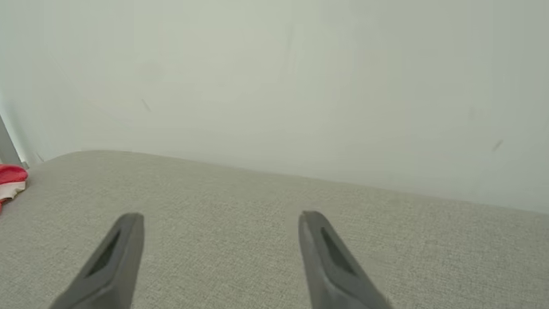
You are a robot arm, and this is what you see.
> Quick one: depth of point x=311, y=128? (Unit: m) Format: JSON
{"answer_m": 0.584}
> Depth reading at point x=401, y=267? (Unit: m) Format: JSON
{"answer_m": 0.281}
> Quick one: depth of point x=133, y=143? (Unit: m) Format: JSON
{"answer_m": 0.779}
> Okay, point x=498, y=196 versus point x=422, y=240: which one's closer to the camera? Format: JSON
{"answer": "point x=422, y=240"}
